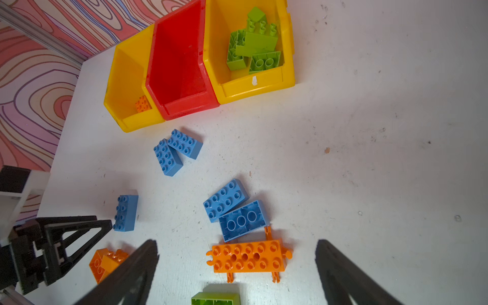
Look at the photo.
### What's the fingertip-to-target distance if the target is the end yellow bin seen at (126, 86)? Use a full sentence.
The Euclidean distance from the gripper fingertips to the end yellow bin seen at (126, 86) is 43.3 centimetres.

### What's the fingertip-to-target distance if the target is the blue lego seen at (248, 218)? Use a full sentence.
The Euclidean distance from the gripper fingertips to the blue lego seen at (248, 218) is 13.7 centimetres.

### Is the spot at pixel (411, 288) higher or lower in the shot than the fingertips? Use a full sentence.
In the shot, the spot at pixel (411, 288) appears lower than the fingertips.

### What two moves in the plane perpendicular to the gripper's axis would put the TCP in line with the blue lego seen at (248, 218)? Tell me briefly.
Go 1.3 centimetres to the right and 8.7 centimetres down.

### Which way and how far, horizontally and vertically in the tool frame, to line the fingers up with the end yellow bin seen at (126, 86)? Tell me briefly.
Move 25.6 centimetres to the left and 4.0 centimetres up.

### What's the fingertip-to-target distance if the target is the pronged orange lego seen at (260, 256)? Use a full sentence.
The Euclidean distance from the gripper fingertips to the pronged orange lego seen at (260, 256) is 14.1 centimetres.

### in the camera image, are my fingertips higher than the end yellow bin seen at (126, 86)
No.

